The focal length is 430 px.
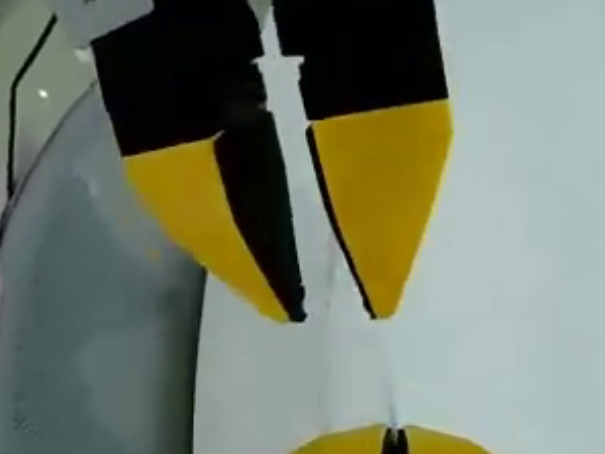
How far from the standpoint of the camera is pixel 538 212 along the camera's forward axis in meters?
0.414

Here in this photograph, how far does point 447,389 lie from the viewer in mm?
340

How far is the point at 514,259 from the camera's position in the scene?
0.391 metres

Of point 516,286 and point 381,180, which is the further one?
point 516,286

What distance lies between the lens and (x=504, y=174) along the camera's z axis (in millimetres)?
436

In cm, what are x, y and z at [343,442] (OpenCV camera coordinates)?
(0.7, 4.9, 8.9)

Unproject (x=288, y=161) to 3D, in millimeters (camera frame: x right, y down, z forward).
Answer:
(-16, -67, 443)

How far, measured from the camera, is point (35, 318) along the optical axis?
264mm

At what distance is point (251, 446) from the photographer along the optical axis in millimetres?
325

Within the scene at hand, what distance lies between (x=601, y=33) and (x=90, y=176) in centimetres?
80.3

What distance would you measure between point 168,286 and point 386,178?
35.3 centimetres

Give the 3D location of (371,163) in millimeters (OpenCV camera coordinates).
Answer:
(10, -9, 60)

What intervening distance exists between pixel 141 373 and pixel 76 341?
0.217ft

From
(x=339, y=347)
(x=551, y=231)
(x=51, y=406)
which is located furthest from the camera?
(x=551, y=231)

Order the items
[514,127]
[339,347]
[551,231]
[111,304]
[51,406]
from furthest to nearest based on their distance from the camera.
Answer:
[514,127] → [551,231] → [339,347] → [111,304] → [51,406]

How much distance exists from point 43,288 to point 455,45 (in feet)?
1.833

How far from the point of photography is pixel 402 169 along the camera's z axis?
59mm

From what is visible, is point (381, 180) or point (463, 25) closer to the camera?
point (381, 180)

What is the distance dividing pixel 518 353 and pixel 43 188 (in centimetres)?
42.8

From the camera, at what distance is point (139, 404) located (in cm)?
31.7

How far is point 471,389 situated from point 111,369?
0.999ft

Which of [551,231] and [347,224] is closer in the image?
[347,224]

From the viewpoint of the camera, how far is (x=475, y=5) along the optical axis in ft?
1.908
